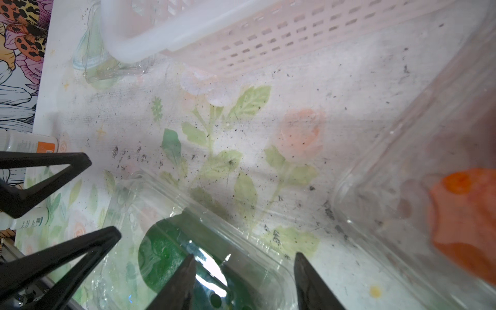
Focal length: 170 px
How far in front of the end effector tip, along its axis, is the container at <316, 23>? In centimetres, please. Digits only.
Answer:
9.0
Give the horizontal offset in the image from the fingertips to the container at <316, 23>. In centimetres, please.
Answer:
5.1 to the right
If I want the jaws centered on the container at <316, 23> vertically in the wrist view, how far up or down do I go? In centimetres, please.
Answer:
11.5 up
